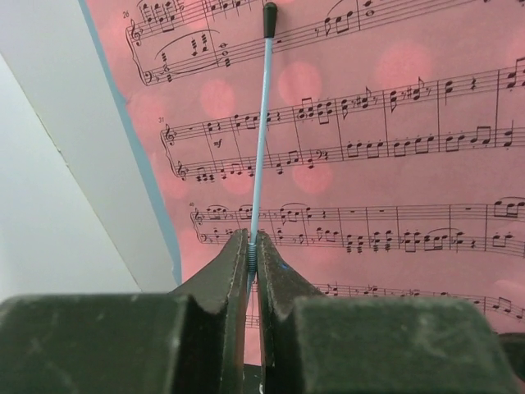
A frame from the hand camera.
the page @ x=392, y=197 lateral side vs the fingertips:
right
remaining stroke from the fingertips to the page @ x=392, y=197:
14 mm
